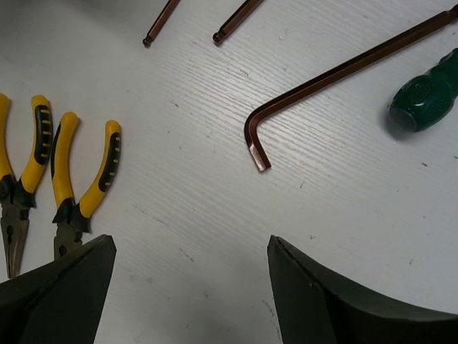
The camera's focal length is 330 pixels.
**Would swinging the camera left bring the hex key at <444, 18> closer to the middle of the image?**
No

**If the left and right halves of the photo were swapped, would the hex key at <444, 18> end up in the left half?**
Yes

